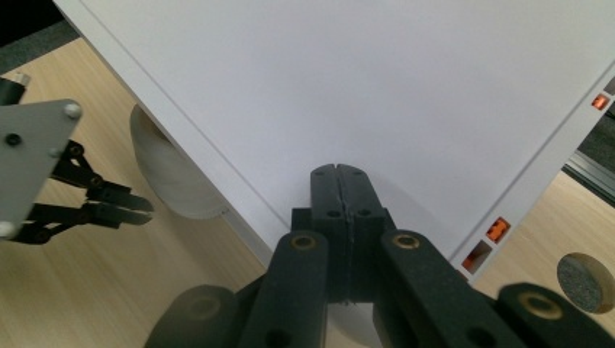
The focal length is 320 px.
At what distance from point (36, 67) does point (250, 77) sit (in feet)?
1.156

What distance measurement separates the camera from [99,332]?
0.240 meters

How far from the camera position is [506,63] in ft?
0.510

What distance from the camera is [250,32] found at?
0.488 ft

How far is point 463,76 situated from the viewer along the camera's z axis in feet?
0.493

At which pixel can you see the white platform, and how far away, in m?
[377, 80], 0.145 m

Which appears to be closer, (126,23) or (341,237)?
(341,237)

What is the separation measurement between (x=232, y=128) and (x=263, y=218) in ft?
0.143

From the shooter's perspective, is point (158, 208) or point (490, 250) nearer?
point (490, 250)

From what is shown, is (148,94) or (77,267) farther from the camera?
(77,267)

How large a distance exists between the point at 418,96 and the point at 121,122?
0.299 meters

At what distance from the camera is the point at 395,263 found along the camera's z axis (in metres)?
0.063

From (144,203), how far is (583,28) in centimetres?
28.8

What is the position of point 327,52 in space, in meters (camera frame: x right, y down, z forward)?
(0.010, -0.058, 0.148)

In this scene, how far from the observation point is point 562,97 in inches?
5.89

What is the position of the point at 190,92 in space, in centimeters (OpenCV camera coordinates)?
(-4.8, -3.5, 13.2)

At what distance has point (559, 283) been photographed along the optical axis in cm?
27.1

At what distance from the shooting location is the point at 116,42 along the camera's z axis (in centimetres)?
13.8
